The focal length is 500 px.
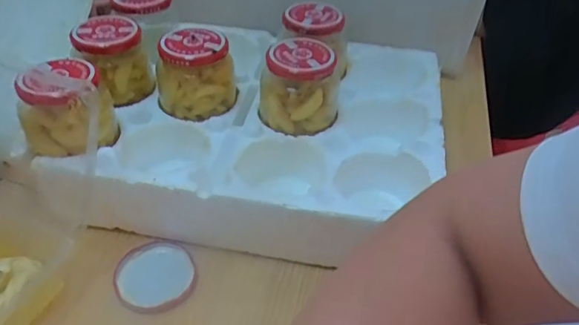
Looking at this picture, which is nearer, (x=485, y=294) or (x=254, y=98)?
(x=485, y=294)

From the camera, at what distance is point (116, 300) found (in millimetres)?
433

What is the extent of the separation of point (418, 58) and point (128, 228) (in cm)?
43.2

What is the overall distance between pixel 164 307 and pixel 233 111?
21.3cm

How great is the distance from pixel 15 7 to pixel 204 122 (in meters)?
0.297

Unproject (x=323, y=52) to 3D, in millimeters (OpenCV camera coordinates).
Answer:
(35, -113, 511)

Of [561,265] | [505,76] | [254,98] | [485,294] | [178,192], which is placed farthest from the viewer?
[505,76]

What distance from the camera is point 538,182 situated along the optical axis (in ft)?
0.823

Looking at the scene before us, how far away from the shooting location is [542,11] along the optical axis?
0.879 meters

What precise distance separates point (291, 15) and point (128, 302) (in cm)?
35.8

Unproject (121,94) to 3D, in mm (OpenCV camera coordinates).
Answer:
(-184, -75, 548)

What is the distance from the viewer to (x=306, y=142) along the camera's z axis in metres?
0.507

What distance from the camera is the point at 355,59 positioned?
69.3cm

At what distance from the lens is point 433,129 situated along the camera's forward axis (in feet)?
1.688

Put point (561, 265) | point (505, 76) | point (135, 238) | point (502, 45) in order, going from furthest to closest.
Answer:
1. point (505, 76)
2. point (502, 45)
3. point (135, 238)
4. point (561, 265)

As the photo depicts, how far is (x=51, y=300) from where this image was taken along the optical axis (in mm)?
427

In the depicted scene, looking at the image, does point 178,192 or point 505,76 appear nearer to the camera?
point 178,192

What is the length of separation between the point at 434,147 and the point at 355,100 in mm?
120

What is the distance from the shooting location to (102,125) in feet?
1.603

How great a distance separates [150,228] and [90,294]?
0.080 m

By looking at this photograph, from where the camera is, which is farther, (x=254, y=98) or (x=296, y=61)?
(x=254, y=98)

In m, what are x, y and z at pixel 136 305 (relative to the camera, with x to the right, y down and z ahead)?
(-0.133, 0.124, 0.434)

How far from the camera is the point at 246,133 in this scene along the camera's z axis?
51.6cm
